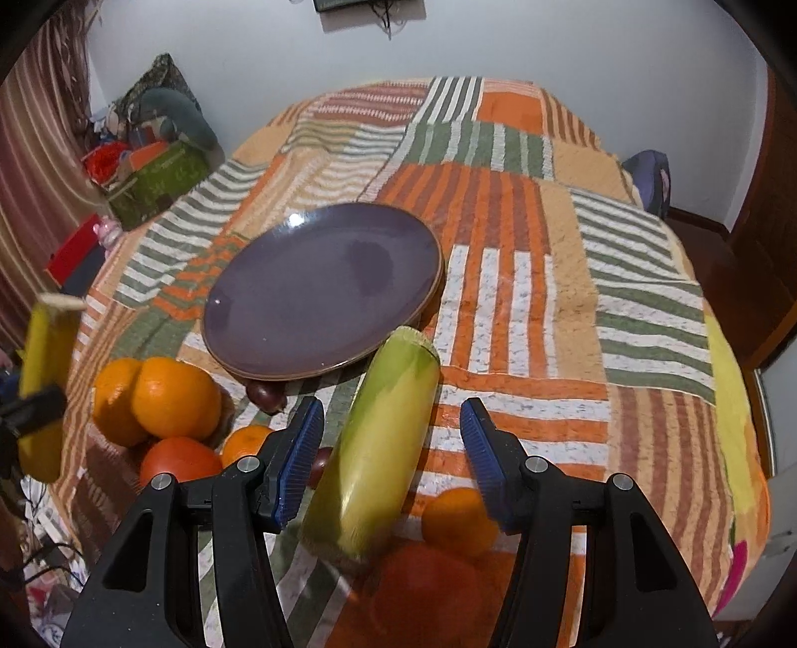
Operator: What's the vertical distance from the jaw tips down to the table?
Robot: about 28 mm
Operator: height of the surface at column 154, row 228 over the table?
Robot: about 25 mm
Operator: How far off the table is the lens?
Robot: about 153 mm
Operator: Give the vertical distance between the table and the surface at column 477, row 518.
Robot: about 21 mm
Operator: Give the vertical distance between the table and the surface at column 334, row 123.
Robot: about 30 mm
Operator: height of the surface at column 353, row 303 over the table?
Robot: about 0 mm
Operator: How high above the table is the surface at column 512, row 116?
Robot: about 20 mm
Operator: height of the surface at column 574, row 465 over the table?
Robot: about 0 mm
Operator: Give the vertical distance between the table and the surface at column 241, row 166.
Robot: about 15 mm
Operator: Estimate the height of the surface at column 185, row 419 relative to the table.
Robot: about 30 mm
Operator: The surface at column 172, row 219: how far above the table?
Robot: about 18 mm
